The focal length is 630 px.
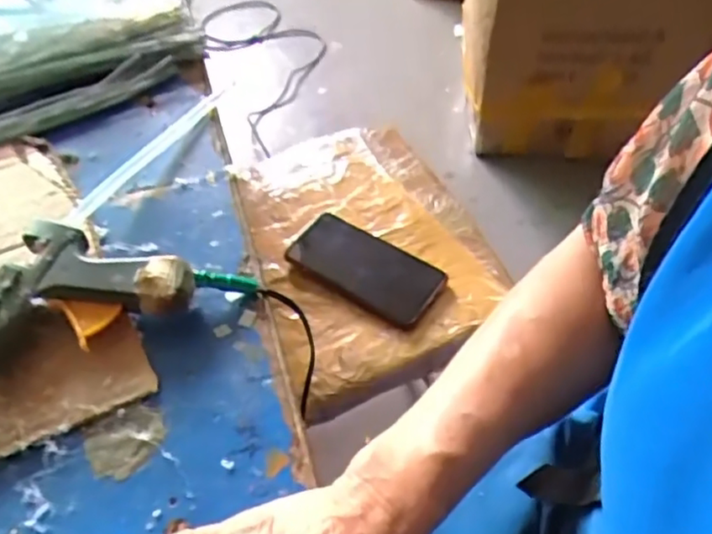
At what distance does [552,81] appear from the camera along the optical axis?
128.6cm

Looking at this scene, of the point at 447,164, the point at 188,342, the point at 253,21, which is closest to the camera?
the point at 188,342

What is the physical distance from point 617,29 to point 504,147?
347 mm

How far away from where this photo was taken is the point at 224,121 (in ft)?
5.894

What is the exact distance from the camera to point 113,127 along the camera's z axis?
522mm

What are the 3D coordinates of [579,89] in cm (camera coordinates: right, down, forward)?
(46.7, -37.0, 130.9)

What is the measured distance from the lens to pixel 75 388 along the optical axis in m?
0.361

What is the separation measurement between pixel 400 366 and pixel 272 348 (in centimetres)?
25.6

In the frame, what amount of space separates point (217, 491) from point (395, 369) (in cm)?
30.4

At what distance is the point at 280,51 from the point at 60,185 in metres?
1.394

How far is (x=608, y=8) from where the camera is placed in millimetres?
1116

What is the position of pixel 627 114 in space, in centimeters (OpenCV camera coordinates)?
(61.1, -34.2, 141.0)

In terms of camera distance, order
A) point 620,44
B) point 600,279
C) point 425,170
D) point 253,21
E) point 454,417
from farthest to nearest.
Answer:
point 253,21 > point 620,44 > point 425,170 > point 600,279 > point 454,417

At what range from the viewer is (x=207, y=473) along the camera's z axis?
33.6 centimetres

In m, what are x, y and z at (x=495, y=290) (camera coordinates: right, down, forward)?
(0.148, 0.025, 0.666)

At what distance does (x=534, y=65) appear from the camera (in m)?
1.271

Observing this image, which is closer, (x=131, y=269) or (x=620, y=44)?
(x=131, y=269)

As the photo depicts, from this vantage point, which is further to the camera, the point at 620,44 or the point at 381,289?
the point at 620,44

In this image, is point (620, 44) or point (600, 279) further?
point (620, 44)

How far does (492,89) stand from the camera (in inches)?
50.89

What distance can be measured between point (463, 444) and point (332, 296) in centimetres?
38.0

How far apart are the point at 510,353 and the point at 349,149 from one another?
1.717 ft

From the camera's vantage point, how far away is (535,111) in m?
1.345
